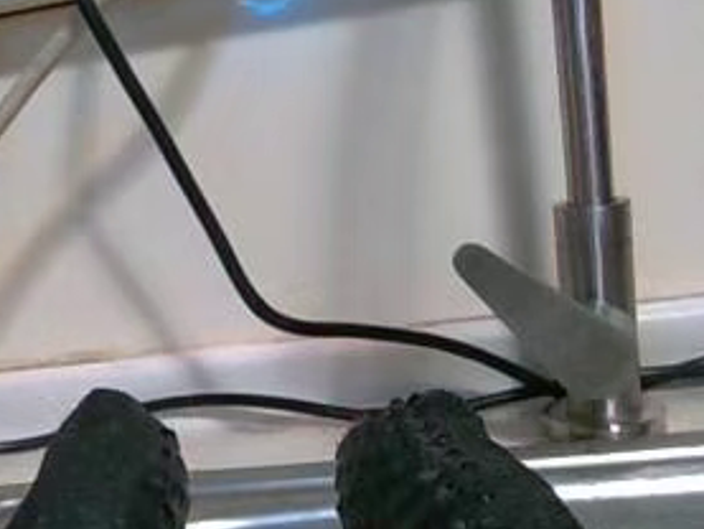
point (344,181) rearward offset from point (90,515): 15 inches.
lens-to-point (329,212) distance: 18 inches.
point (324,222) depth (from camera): 18 inches.
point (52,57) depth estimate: 15 inches.
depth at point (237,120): 18 inches.
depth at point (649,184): 17 inches.
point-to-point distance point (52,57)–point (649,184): 10 inches.
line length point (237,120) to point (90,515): 15 inches.
